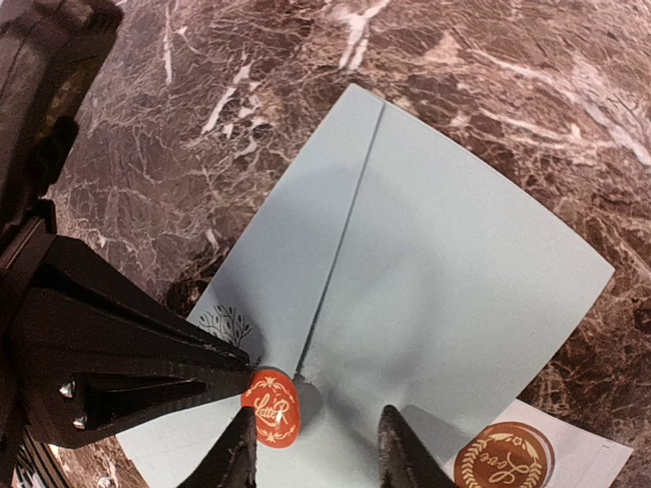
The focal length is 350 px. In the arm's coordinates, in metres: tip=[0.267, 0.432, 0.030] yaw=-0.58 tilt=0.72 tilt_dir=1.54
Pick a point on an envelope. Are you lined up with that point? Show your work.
Envelope: at (397, 275)
Spot straight below the gripper: (339, 405)
Offset right in the picture ≈ 0.020 m
Offset up in the picture ≈ 0.044 m
Picture right, in the arm's axes = (cos(yaw), sin(yaw)) = (cos(-0.58), sin(-0.58)) = (0.836, -0.548)
Picture up, in the arm's axes = (-sin(yaw), cos(yaw)) = (0.548, 0.836)
Move = offset right * picture right + offset up * picture up = 0.020 * (0.836, -0.548) + 0.044 * (0.548, 0.836) = (0.041, 0.026) m
Goal = tip + move = (0.267, 0.432) + (0.041, 0.026) = (0.308, 0.458) m
Length of the move = sqrt(0.041^2 + 0.026^2) = 0.049 m
Lined up (within 0.02 m)? 0.049 >= 0.02, so no
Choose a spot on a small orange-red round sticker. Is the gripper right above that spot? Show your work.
Small orange-red round sticker: at (272, 397)
Spot straight below the gripper: (339, 405)
Offset right in the picture ≈ -0.020 m
Offset up in the picture ≈ 0.003 m
Picture right, in the arm's axes = (cos(yaw), sin(yaw)) = (cos(-0.58), sin(-0.58)) = (0.836, -0.548)
Picture up, in the arm's axes = (-sin(yaw), cos(yaw)) = (0.548, 0.836)
Move = offset right * picture right + offset up * picture up = -0.020 * (0.836, -0.548) + 0.003 * (0.548, 0.836) = (-0.015, 0.013) m
Goal = tip + move = (0.267, 0.432) + (-0.015, 0.013) = (0.252, 0.445) m
Length of the move = sqrt((-0.015)^2 + 0.013^2) = 0.01985 m
Lined up (within 0.02 m)? 0.01985 < 0.02, so yes
